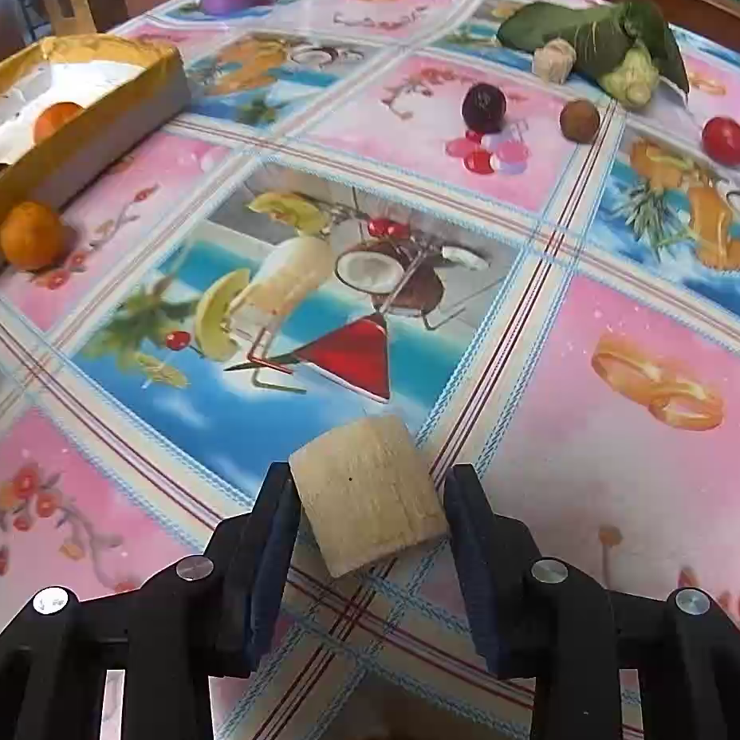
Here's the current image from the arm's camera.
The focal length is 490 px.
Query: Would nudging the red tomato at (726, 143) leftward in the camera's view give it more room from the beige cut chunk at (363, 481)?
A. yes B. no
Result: B. no
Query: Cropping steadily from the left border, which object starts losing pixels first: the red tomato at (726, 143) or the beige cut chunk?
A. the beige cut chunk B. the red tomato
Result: A. the beige cut chunk
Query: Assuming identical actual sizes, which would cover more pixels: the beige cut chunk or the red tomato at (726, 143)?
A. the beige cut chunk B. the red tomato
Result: A. the beige cut chunk
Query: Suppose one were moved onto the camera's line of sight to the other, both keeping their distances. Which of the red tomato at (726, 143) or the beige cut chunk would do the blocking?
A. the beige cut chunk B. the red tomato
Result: A. the beige cut chunk
